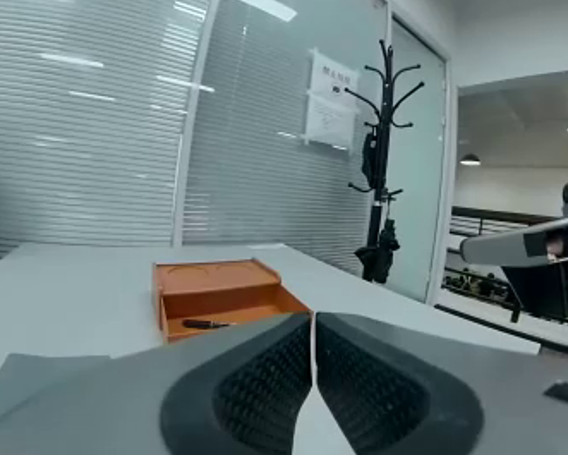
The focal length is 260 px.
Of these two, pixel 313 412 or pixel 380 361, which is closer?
pixel 380 361

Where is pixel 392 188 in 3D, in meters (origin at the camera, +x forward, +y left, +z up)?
(1.673, -0.745, 0.262)

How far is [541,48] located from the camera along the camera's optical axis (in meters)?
1.256

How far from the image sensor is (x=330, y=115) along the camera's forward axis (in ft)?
4.078

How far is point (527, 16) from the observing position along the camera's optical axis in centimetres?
127.1

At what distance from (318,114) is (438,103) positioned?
1438 mm

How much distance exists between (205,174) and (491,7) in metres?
3.119

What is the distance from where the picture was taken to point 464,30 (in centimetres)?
179.0

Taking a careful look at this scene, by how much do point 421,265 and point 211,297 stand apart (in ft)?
6.691

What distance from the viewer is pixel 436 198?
2.028 m

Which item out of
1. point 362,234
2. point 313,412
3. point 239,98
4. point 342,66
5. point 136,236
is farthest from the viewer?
point 362,234

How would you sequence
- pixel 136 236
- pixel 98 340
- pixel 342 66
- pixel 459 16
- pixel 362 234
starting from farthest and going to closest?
pixel 459 16 → pixel 362 234 → pixel 342 66 → pixel 136 236 → pixel 98 340

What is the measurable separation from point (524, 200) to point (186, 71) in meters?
4.037

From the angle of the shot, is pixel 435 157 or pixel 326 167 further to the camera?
pixel 435 157

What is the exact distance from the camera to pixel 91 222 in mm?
829

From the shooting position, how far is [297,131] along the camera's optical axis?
117.5cm

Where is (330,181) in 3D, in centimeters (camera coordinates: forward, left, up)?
(132.9, -24.3, 24.2)

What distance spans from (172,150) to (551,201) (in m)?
4.133

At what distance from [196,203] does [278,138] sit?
1.529ft

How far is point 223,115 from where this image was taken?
99.3 centimetres

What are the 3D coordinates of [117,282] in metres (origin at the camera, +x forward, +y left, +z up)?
(0.600, 0.411, -0.144)

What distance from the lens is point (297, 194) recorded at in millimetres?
1242

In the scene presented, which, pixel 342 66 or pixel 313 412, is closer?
pixel 313 412
